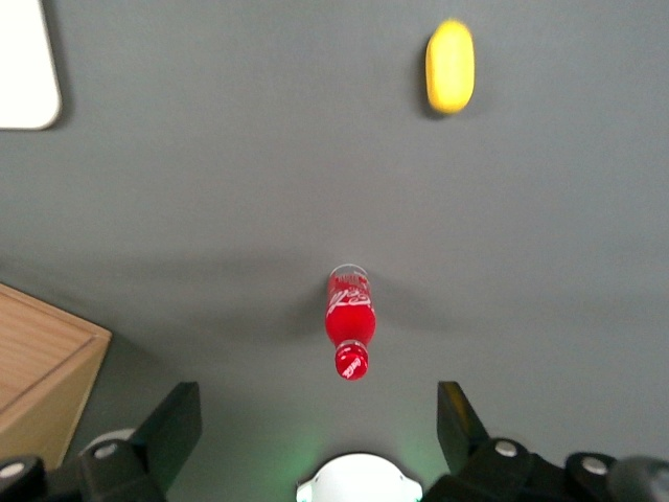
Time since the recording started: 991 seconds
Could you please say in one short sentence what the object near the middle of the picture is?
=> It is a Coca-Cola bottle with a red label.
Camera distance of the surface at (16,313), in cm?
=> 46.5
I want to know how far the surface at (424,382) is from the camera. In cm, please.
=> 54.5
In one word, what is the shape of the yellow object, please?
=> Oval
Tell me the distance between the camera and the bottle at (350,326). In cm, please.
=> 36.2
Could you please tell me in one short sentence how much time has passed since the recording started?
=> 991 seconds have passed since the recording started.
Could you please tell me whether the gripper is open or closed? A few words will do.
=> It is open.
